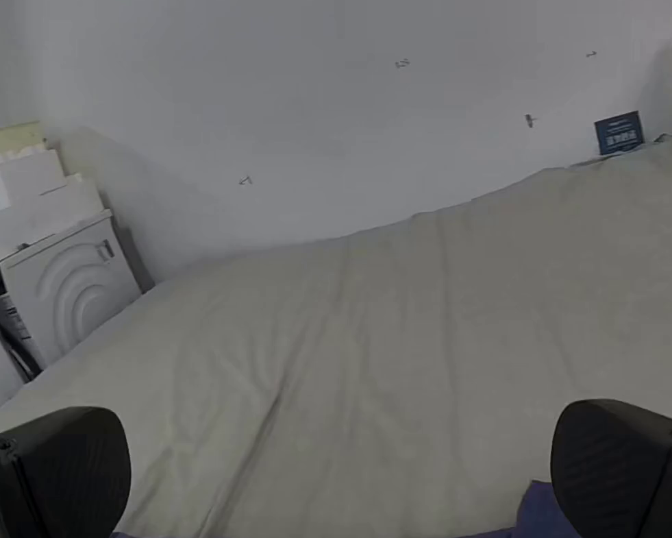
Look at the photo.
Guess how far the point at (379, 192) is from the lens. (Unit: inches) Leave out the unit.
49.7

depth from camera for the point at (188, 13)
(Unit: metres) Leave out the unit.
1.136

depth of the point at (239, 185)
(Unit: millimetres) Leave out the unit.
1364

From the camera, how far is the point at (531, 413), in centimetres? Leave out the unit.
37.5

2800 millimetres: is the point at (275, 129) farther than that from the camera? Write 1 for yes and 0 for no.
0

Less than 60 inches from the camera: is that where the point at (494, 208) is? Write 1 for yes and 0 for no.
1

